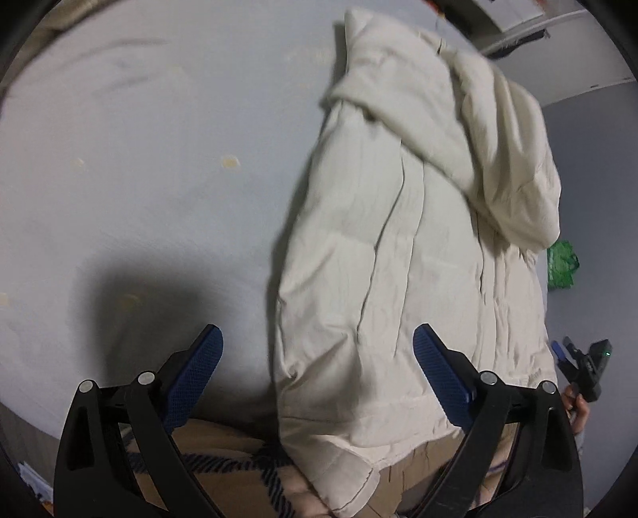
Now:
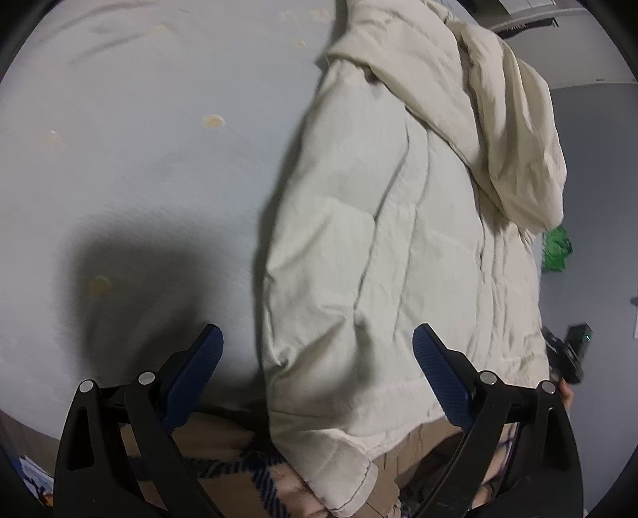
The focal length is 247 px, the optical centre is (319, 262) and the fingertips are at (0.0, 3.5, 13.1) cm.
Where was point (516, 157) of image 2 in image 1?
[509, 181]
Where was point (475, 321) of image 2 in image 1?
[477, 340]
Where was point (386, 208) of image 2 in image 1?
[385, 239]
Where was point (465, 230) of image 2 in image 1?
[463, 255]
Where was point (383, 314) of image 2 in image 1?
[384, 335]
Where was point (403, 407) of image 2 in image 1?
[407, 421]
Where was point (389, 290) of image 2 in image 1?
[390, 313]
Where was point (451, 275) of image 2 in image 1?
[450, 299]
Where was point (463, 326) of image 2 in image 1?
[464, 345]
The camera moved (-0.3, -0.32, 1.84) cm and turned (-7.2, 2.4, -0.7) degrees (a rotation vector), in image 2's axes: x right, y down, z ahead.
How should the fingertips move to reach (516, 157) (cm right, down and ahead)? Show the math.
Match in image 1: (509, 181)
Lens distortion: too large to triangulate
Depth ≈ 18.0 cm
Right of the camera ≈ 20.7 cm
Down from the camera ≈ -11.0 cm
Offset = (right, down, depth) - fingertips = (20.7, -11.0, 18.0) - (0.0, 3.5, 13.1) = (20.7, -14.5, 4.9) cm
If I closed now, would that point be between the fingertips? no
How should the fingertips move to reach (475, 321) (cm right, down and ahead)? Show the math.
Match in image 1: (477, 340)
Lens distortion: too large to triangulate
Depth ≈ 21.9 cm
Right of the camera ≈ 16.5 cm
Down from the camera ≈ 6.3 cm
Offset = (right, down, depth) - fingertips = (16.5, 6.3, 21.9) - (0.0, 3.5, 13.1) = (16.5, 2.8, 8.8) cm
If I closed now, would that point be between the fingertips? no
